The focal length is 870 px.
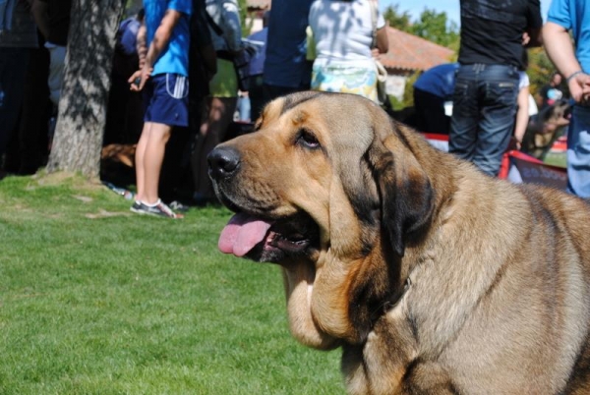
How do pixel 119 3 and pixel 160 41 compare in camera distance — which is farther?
pixel 119 3

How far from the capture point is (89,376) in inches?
179

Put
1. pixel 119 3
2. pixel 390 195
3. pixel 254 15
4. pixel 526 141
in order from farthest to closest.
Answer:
pixel 254 15
pixel 526 141
pixel 119 3
pixel 390 195

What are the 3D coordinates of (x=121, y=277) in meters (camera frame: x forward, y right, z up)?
(6.54, -1.31, -0.60)

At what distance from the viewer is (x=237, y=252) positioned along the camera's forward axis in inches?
138

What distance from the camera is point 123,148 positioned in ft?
39.2

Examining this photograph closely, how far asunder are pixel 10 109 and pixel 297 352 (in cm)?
678

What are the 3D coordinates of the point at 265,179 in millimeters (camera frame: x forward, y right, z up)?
(3340, -115, 70)

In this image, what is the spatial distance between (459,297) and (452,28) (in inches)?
2265

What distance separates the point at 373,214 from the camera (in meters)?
3.30

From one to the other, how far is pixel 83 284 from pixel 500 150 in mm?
3785

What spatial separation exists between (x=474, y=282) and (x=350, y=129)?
767mm

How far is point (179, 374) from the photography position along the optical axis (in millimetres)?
4660

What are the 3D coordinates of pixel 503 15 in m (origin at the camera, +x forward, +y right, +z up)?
(7.46, 1.80, 1.57)

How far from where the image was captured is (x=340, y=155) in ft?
11.2

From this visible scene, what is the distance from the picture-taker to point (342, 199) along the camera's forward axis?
3361 millimetres

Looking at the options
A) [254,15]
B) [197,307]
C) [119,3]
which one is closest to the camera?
[197,307]

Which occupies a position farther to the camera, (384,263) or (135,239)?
(135,239)

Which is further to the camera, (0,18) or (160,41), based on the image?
(0,18)

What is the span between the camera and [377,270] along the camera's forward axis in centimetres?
330

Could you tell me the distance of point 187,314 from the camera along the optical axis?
5742mm

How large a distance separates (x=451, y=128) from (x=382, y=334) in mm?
4691

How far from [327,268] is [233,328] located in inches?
87.6
